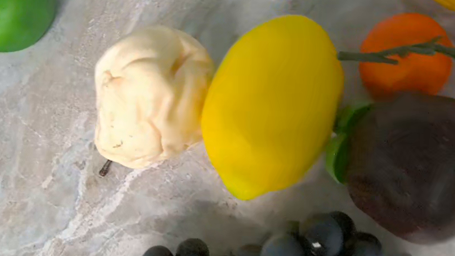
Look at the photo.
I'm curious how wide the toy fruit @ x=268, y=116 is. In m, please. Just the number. 0.061
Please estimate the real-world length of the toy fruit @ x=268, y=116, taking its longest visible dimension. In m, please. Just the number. 0.086
